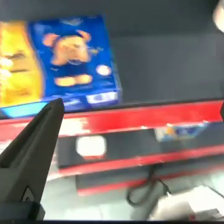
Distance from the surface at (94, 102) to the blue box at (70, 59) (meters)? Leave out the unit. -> 0.068
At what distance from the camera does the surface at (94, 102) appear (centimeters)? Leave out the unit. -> 28.8
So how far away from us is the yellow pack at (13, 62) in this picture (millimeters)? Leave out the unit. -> 286
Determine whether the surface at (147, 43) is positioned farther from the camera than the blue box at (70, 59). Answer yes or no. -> yes
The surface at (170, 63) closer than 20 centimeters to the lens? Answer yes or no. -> no
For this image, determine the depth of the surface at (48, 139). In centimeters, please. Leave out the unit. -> 10.7
